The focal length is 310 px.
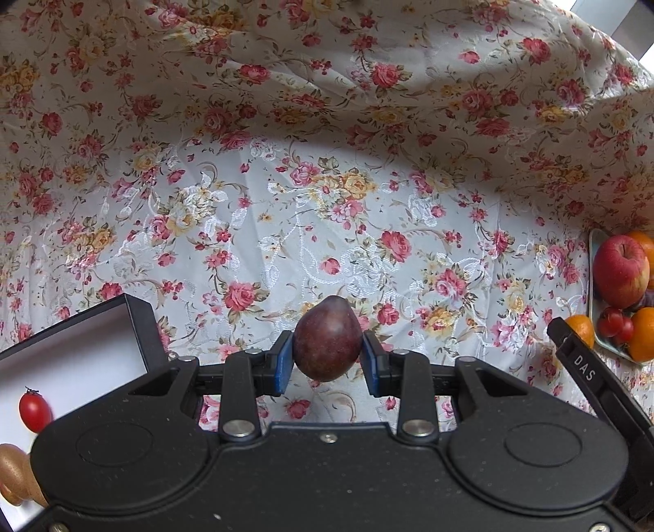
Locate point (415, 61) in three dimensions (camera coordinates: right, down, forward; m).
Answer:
(0.066, -0.159, 0.193)

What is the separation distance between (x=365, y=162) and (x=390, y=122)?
46mm

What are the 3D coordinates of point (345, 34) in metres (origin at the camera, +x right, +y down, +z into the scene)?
(0.012, -0.185, 0.192)

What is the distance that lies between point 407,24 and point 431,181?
14.3cm

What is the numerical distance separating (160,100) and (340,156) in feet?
0.608

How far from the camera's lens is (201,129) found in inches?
9.93

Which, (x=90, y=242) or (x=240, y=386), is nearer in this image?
(x=240, y=386)

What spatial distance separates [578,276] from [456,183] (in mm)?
176

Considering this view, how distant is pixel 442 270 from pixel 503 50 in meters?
0.189

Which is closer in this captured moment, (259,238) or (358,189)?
(259,238)

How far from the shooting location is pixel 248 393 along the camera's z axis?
7.5 centimetres

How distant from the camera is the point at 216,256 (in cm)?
22.0

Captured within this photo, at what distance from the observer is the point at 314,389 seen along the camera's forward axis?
19.8cm

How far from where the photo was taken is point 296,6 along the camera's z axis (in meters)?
0.168

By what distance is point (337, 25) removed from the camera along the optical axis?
0.187 meters

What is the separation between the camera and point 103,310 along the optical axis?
0.159 meters

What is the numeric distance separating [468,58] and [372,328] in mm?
219

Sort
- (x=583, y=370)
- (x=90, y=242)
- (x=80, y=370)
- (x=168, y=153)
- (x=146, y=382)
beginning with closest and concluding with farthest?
1. (x=146, y=382)
2. (x=583, y=370)
3. (x=80, y=370)
4. (x=90, y=242)
5. (x=168, y=153)

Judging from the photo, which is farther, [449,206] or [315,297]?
[449,206]

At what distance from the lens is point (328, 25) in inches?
7.36

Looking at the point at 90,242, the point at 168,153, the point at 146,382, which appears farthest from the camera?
the point at 168,153

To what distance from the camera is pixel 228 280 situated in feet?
0.705

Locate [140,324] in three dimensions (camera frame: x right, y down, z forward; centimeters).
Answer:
(-11.7, 3.6, 16.0)
